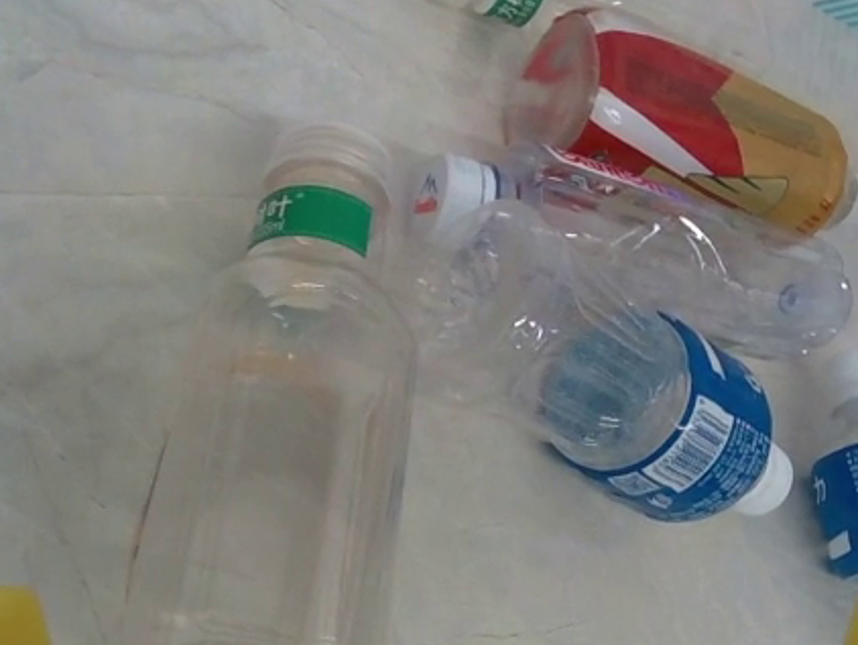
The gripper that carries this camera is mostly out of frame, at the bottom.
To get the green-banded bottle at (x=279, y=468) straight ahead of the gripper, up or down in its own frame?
down
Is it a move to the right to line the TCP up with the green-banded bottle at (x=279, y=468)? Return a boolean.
false
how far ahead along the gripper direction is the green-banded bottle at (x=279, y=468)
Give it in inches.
3.2
